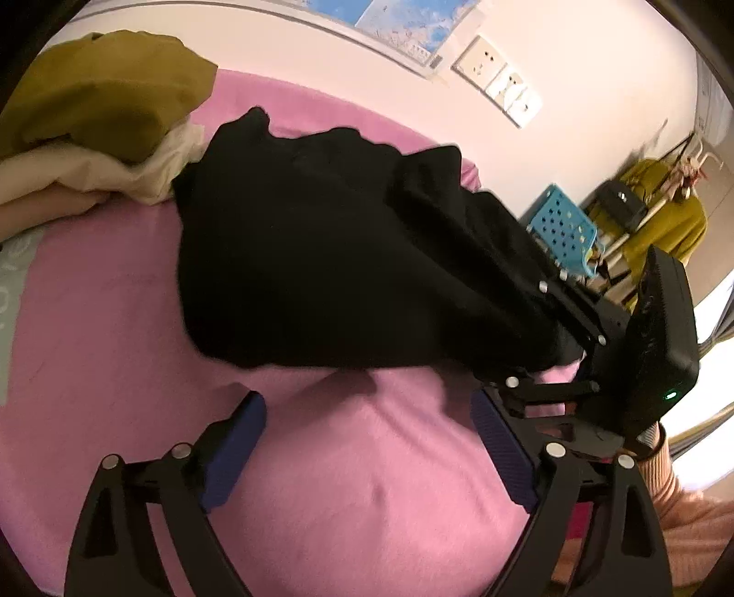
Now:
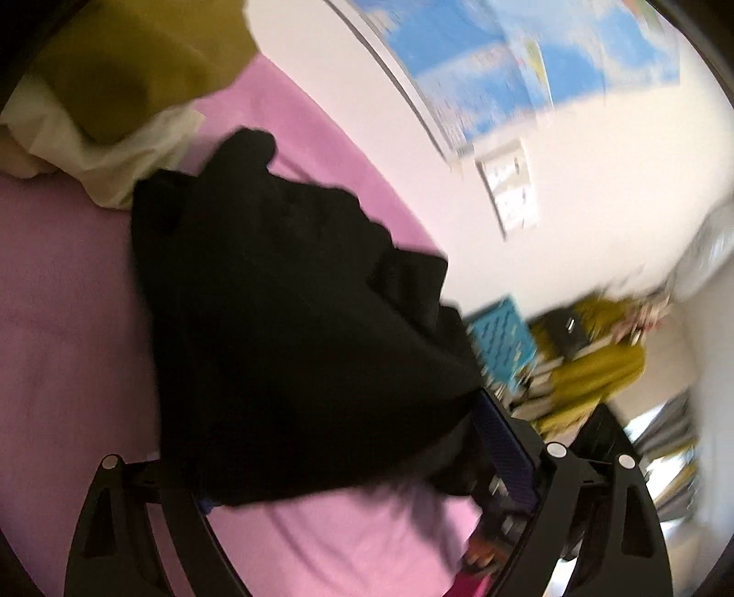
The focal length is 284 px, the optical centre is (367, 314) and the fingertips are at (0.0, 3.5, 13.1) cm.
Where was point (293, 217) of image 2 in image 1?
[301, 160]
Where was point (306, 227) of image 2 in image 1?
[315, 163]
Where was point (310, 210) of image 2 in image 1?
[317, 150]
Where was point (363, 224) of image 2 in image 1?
[369, 146]
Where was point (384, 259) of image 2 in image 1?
[398, 166]
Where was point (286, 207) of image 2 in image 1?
[293, 154]
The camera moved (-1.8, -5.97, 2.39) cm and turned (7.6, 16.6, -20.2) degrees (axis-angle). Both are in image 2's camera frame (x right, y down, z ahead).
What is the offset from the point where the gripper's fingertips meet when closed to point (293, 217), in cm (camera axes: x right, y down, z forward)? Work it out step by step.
Match in image 1: (301, 160)
Lens distortion: too large to triangulate
Estimated depth ≈ 17.2 cm
Right of the camera ≈ -4.8 cm
Down from the camera ≈ -6.3 cm
Offset = (right, down, depth) − fingertips = (-4.8, -6.3, 17.2) − (0.0, 3.5, 13.1) = (-4.8, -9.8, 4.1) cm
Is that point where the fingertips would close? no
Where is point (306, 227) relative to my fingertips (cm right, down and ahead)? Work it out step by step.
Match in image 1: (315, 163)
Lens distortion: too large to triangulate
Estimated depth ≈ 17.9 cm
Right of the camera ≈ -4.1 cm
Down from the camera ≈ -5.8 cm
Offset = (right, down, depth) − fingertips = (-4.1, -5.8, 17.9) − (0.0, 3.5, 13.1) = (-4.1, -9.3, 4.8) cm
Is that point where the fingertips would close? no
